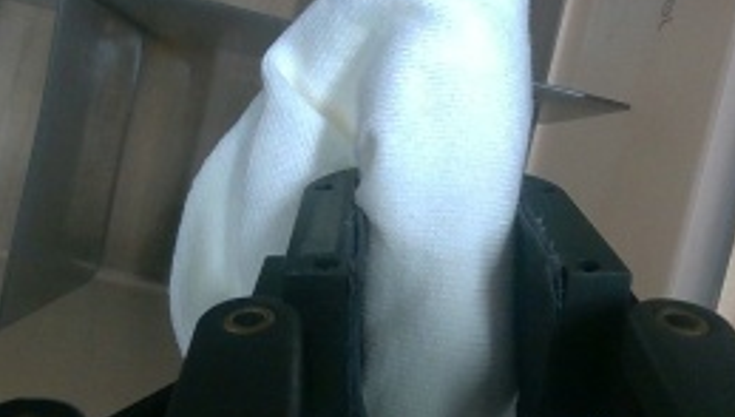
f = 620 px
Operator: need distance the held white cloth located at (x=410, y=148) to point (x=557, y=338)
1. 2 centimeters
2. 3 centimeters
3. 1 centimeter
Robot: 2
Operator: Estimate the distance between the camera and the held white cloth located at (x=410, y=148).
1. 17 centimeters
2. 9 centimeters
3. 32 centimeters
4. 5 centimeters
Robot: 2
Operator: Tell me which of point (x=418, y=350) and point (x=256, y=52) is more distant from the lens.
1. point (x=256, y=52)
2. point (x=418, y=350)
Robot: 1
